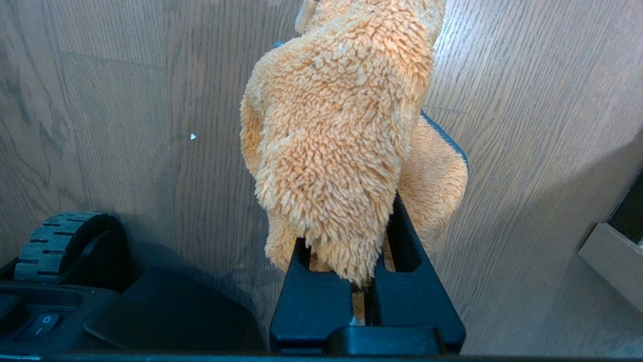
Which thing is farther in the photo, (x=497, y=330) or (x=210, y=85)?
(x=497, y=330)

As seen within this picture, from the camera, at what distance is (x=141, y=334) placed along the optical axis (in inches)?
12.42

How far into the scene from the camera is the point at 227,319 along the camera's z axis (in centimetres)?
46.9

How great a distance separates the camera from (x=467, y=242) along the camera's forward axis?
483 mm

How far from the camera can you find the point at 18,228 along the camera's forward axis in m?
0.502

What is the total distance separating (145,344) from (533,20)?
532 millimetres

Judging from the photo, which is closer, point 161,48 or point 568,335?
point 161,48

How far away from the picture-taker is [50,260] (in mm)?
373

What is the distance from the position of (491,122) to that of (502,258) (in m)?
0.222

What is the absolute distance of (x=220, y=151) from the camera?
44.2 cm

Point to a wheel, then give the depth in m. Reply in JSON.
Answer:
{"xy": [61, 236], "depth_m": 0.390}

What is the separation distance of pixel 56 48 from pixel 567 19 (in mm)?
596

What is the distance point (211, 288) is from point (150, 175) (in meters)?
0.192

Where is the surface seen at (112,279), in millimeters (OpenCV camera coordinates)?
(-299, 145, 465)

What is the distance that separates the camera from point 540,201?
1.467ft

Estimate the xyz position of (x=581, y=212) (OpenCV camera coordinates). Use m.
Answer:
(0.377, 0.047, 0.452)

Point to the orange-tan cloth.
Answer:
(341,125)

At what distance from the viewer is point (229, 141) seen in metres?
0.435

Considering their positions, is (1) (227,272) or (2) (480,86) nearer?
(2) (480,86)

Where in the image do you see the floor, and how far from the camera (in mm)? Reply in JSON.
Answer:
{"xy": [125, 100], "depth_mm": 416}
